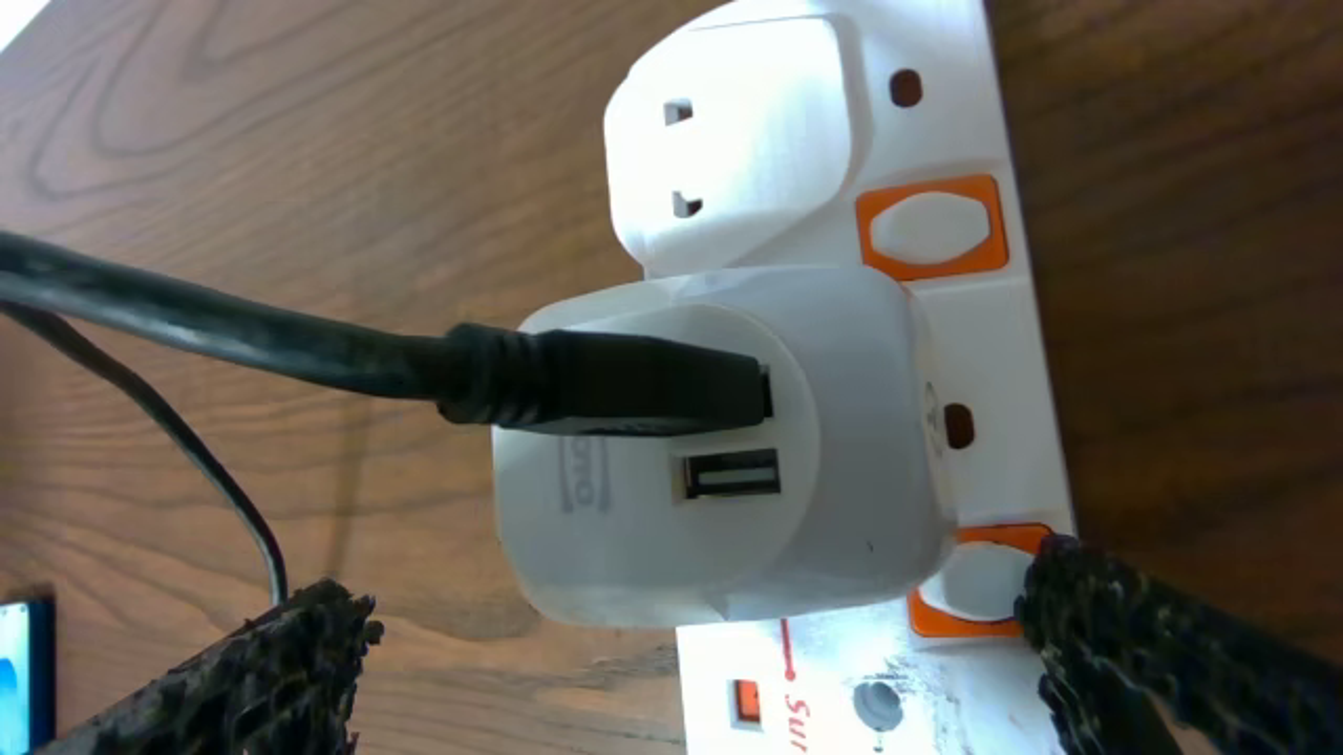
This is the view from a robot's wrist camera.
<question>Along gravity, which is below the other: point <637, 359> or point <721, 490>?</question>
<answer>point <721, 490></answer>
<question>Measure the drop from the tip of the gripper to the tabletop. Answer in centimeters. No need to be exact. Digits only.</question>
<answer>5</answer>
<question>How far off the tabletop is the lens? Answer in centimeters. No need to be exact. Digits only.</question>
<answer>14</answer>
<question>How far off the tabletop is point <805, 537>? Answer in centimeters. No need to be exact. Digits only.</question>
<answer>6</answer>
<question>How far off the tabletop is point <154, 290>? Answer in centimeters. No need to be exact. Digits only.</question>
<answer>11</answer>
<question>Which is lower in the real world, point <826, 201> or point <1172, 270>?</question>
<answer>point <1172, 270></answer>
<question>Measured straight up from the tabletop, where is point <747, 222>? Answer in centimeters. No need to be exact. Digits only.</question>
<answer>3</answer>
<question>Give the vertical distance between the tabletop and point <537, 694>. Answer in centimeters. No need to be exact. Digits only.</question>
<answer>0</answer>
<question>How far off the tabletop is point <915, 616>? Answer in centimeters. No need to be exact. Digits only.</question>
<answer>3</answer>
